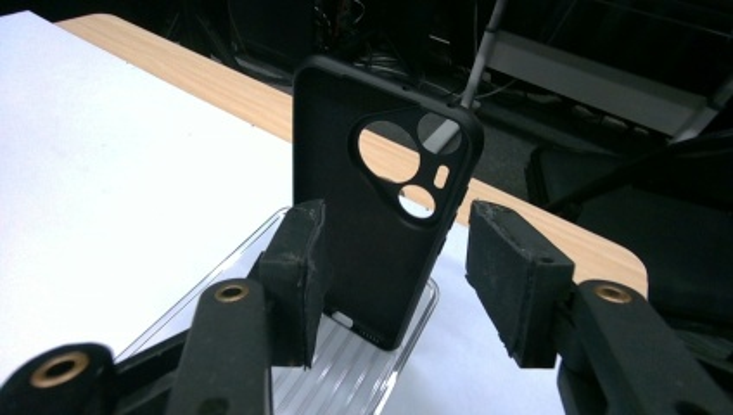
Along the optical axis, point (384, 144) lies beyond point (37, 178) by 125 millimetres.
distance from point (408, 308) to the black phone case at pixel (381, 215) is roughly 60 millimetres
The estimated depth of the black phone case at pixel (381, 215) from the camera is 173 millimetres.
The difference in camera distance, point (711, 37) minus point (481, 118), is -534 millimetres.
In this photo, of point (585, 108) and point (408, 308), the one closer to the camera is point (408, 308).
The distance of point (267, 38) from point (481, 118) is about 1005 millimetres.
